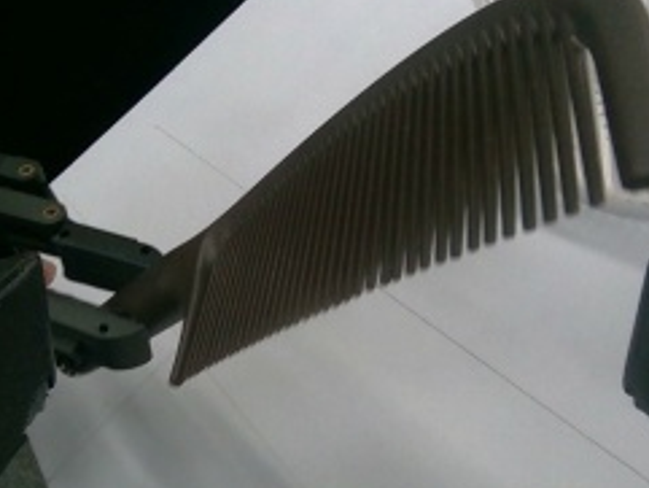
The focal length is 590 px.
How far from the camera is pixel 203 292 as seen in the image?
131 mm

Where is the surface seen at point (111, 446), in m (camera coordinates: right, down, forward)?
(-0.115, 0.109, 0.308)

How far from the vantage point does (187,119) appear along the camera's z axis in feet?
1.50

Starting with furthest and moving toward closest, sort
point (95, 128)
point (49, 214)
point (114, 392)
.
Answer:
point (95, 128) > point (114, 392) > point (49, 214)

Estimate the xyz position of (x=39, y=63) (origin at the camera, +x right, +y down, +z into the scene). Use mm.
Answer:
(-523, -331, 1034)

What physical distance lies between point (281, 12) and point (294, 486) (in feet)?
1.26

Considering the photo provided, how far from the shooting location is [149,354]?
179 mm

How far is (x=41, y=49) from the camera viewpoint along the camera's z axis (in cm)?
102.7

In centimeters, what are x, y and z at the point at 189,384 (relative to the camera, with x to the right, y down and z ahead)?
(-7.2, 7.5, 30.9)

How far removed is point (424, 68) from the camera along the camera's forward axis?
0.10 m

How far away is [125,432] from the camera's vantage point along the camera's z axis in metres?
0.31

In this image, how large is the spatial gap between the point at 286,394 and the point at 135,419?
0.09 metres

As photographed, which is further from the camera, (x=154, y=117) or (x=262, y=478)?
(x=154, y=117)

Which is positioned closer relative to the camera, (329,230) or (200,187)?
(329,230)

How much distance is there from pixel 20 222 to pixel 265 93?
27.5 cm

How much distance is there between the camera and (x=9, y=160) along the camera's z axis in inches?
7.86

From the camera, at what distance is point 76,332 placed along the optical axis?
0.17 meters

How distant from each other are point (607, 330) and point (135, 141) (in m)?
0.37

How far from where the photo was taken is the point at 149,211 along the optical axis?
413 mm

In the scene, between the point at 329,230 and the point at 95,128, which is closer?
the point at 329,230

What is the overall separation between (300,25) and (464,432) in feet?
1.13

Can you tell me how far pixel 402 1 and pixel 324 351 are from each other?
0.27 metres

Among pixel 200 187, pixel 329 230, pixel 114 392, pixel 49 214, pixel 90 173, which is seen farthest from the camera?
pixel 90 173
